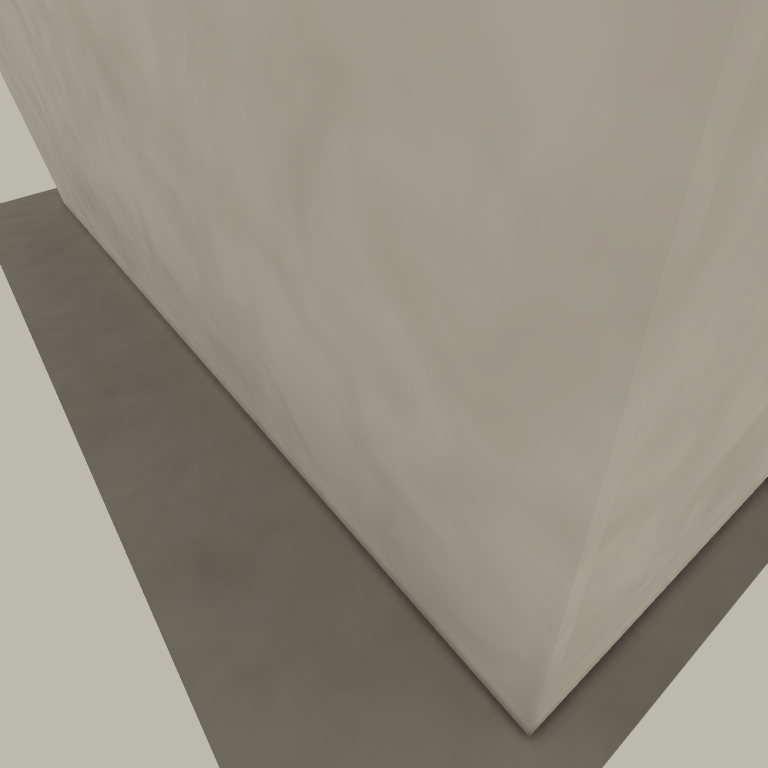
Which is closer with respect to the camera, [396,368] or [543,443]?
[543,443]

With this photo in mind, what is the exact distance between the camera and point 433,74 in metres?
0.586

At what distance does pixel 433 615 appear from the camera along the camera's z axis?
4.902ft

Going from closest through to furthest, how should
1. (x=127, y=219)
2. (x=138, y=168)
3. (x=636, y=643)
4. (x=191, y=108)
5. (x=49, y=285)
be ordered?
1. (x=191, y=108)
2. (x=636, y=643)
3. (x=138, y=168)
4. (x=127, y=219)
5. (x=49, y=285)

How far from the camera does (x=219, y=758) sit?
133.7cm

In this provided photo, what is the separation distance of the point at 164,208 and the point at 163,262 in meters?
0.502

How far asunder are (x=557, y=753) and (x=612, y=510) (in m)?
0.894

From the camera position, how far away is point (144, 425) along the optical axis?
2.331 m

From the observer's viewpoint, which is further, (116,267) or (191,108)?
(116,267)

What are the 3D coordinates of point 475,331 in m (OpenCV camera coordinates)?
(0.129, -0.074, 0.738)

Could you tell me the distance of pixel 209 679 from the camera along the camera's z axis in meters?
1.485

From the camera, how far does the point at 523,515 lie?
0.859 m

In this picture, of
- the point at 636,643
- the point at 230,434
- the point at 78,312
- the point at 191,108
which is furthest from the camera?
the point at 78,312

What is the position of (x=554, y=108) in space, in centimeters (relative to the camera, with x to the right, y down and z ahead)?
(15.9, -25.7, 48.8)

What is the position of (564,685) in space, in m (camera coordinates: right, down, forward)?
(0.439, 0.733, 1.271)

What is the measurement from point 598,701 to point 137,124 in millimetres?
2128

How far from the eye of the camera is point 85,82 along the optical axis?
1938mm

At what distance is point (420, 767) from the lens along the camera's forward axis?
4.219ft

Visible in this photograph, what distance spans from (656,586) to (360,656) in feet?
2.782

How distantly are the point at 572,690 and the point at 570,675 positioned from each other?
181 mm

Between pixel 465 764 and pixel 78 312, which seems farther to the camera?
pixel 78 312

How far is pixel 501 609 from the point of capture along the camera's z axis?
1.099m

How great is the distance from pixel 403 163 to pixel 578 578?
0.682 m
